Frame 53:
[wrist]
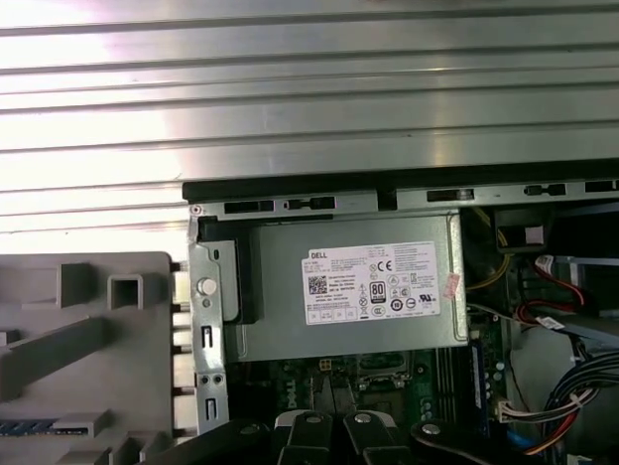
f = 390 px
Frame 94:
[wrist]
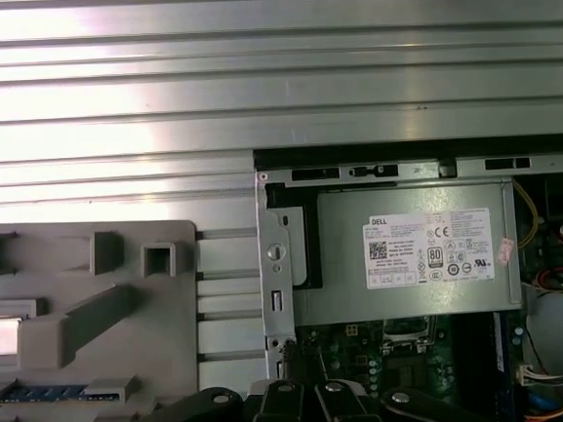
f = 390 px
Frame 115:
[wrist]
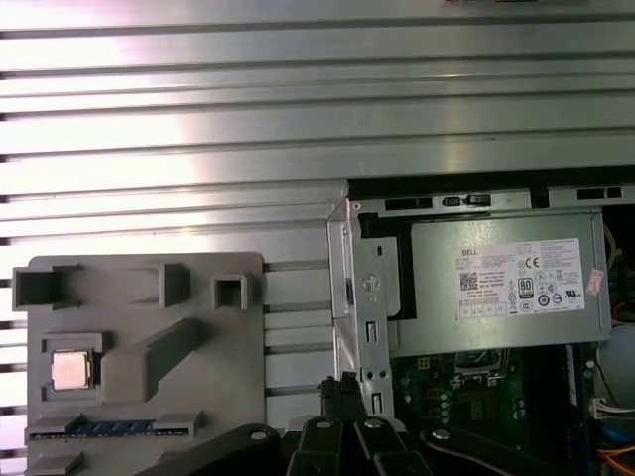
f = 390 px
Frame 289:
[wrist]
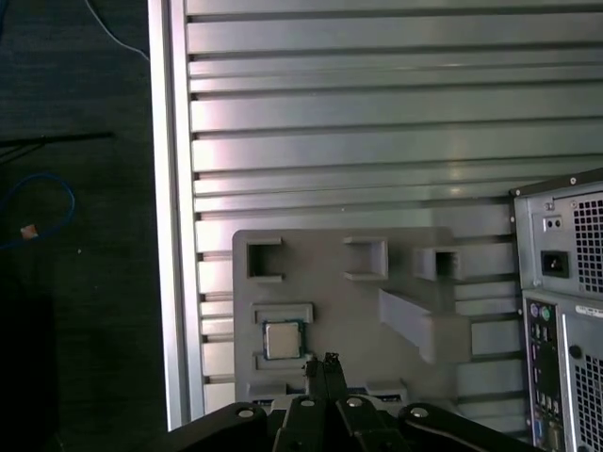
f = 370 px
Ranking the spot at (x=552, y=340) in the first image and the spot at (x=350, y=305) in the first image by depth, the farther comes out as the spot at (x=552, y=340) in the first image.
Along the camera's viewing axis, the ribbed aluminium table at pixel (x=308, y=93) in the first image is 38.9 centimeters out.
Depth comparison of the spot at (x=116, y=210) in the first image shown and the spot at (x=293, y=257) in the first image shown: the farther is the spot at (x=116, y=210) in the first image shown.
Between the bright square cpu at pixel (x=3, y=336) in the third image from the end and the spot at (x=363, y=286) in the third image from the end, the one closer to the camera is the spot at (x=363, y=286) in the third image from the end.
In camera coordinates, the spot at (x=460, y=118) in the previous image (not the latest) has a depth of 39.3 centimeters.
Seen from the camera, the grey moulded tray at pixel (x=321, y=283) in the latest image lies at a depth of 36.2 centimeters.
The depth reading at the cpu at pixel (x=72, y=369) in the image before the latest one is 34.8 centimeters.
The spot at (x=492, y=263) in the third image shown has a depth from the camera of 22.8 centimeters.
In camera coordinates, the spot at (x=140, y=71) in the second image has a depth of 38.1 centimeters.
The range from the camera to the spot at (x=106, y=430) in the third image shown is 34.4 centimeters.
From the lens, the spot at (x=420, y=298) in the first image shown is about 22.5 centimeters away.
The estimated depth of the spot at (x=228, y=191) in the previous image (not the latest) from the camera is 38.0 centimeters.
